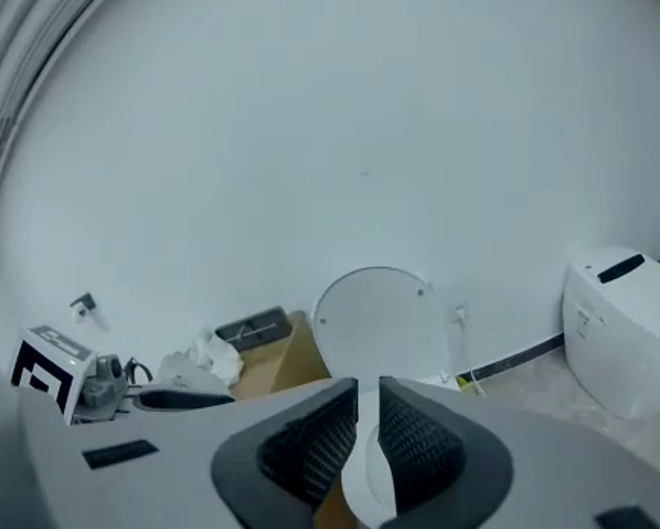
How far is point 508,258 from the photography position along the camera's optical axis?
2.397 ft

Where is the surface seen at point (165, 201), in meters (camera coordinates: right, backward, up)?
(-0.672, -0.836, 0.250)

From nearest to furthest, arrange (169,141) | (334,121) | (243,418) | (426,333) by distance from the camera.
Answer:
(243,418), (426,333), (334,121), (169,141)

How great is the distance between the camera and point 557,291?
2.404 feet

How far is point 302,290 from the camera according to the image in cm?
87.3

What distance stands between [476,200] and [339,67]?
0.649m

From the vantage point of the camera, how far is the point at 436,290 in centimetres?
81.0

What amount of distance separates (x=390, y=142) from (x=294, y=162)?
0.322 m

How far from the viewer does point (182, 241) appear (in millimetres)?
876

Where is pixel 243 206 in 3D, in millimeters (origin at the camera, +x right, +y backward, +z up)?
(-314, -802, 206)

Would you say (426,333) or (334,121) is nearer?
(426,333)

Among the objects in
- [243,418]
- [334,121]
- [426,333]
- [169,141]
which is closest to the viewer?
[243,418]

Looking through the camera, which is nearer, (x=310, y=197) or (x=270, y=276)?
(x=310, y=197)

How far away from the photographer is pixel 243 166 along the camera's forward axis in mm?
760

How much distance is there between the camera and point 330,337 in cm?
65.2

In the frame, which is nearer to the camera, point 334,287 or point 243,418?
point 243,418

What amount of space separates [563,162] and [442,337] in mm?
839

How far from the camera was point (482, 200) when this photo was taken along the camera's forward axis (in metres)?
0.684

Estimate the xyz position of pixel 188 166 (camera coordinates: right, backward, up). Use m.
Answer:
(-0.543, -0.783, 0.364)

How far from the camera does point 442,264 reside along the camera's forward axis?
2.541 feet

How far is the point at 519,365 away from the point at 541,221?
0.743m

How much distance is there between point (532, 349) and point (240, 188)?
4.943ft

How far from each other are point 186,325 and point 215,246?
450 mm
